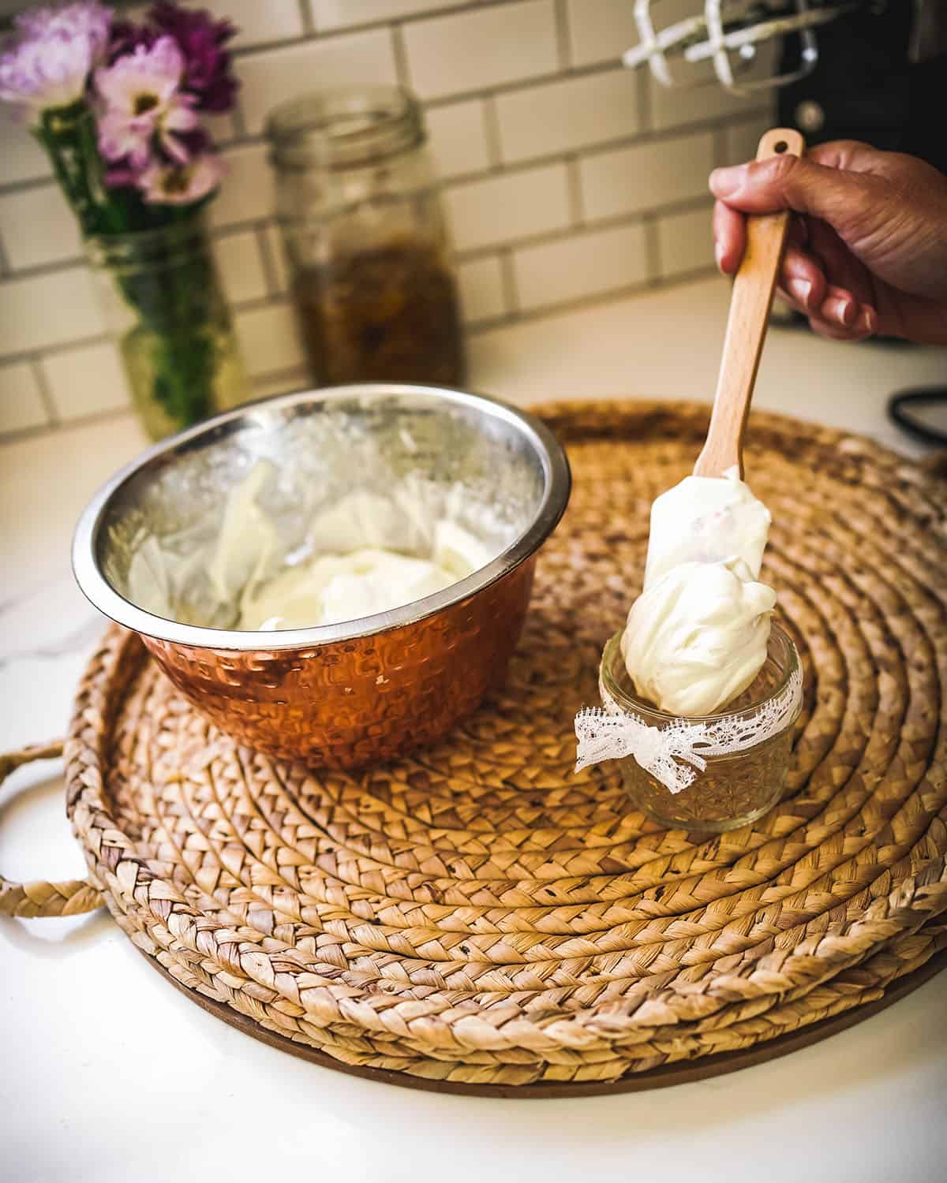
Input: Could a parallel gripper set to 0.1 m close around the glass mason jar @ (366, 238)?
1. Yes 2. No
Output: 1
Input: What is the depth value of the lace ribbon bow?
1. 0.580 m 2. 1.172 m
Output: 1
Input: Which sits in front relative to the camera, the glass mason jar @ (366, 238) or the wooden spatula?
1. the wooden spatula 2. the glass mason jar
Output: 1
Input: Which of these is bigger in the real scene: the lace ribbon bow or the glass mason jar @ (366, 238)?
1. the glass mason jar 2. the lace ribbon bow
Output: 1
